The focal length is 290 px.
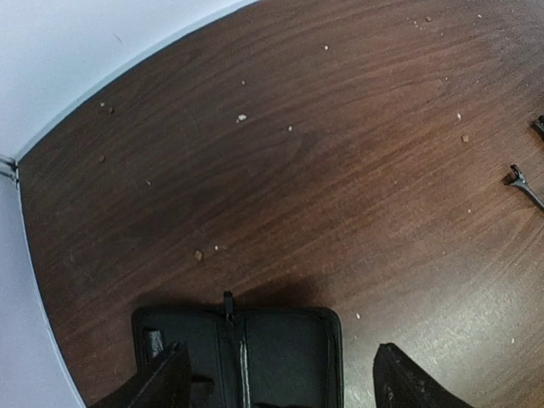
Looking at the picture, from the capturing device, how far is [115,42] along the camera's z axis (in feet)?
1.03

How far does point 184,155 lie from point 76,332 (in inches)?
10.35

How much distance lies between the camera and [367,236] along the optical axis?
26.5 centimetres

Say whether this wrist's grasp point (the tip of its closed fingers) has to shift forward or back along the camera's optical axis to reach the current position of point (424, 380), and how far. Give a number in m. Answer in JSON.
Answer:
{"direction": "back", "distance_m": 0.029}

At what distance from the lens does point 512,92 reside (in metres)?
0.28

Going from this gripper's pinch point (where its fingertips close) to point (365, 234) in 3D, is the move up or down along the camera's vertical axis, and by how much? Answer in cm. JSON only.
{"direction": "up", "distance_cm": 3.2}

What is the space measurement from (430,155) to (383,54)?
139mm

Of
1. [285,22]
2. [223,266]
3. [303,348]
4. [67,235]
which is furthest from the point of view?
[285,22]

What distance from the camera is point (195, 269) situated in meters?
0.28

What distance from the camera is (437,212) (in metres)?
0.26

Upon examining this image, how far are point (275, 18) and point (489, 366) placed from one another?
50.2 cm

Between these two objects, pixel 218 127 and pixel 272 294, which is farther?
pixel 218 127

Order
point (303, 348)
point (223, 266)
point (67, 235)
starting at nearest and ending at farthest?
1. point (303, 348)
2. point (223, 266)
3. point (67, 235)

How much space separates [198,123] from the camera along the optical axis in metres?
0.31

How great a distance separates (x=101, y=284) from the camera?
28.4 cm

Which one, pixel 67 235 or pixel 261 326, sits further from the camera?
pixel 67 235

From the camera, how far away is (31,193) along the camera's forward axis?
0.32m

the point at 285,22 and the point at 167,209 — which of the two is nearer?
the point at 167,209

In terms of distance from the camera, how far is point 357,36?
0.31m

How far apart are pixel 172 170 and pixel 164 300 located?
0.461 ft

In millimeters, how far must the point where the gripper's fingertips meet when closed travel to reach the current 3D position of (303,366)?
180

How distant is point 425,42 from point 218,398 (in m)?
0.49

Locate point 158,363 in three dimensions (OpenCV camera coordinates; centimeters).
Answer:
(-3.7, 4.7, 7.5)

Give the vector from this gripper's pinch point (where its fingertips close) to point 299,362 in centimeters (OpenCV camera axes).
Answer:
(1.8, 8.9, 15.3)

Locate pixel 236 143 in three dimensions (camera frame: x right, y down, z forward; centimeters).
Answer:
(-4.5, -7.4, 29.6)

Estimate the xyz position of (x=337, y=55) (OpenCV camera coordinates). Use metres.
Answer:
(0.071, -0.189, 0.305)

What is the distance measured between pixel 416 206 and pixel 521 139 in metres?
0.19
